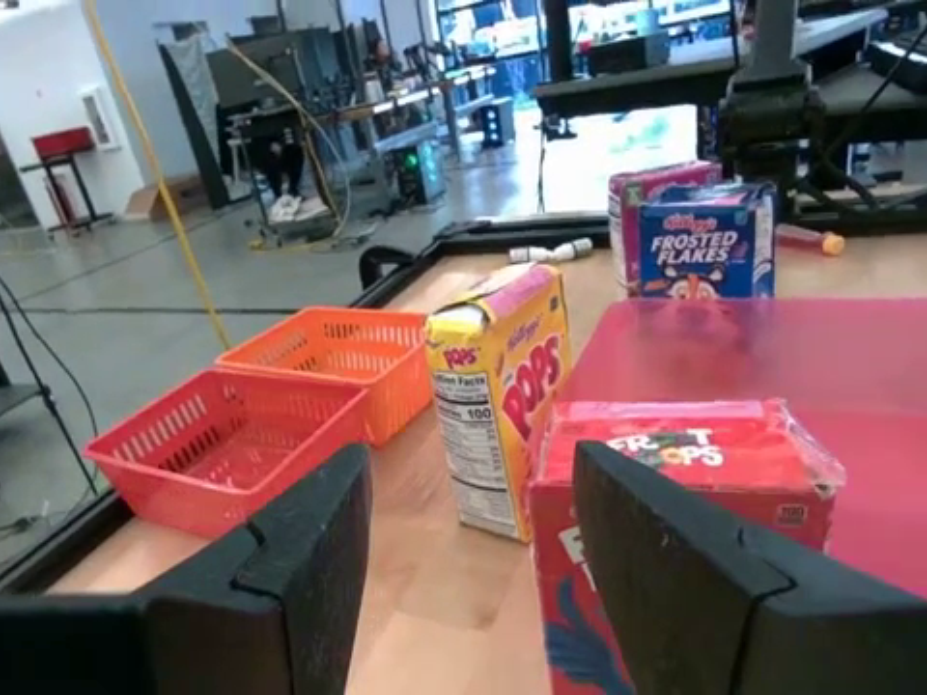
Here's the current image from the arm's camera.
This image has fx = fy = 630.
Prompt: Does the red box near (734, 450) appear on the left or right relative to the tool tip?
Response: Right

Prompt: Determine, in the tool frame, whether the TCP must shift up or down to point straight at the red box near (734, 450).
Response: Down

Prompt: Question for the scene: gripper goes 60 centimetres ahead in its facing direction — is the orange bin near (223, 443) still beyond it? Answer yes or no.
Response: No

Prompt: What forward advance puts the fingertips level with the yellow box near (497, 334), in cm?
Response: About 16.7 centimetres

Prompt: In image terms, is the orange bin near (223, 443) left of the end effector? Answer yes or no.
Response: Yes

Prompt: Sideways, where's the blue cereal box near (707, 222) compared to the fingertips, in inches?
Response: 6.6 inches to the right

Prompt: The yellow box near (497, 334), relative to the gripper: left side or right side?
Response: Right

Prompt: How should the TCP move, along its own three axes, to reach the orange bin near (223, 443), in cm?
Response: 14.7 centimetres to the left, 15.9 centimetres down, 30.6 centimetres forward

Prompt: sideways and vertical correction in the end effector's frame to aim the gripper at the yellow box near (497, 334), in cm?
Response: 2.7 centimetres to the right, 3.1 centimetres down

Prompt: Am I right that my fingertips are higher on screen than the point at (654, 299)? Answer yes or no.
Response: No

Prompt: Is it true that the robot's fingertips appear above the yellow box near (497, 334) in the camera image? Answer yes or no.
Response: No

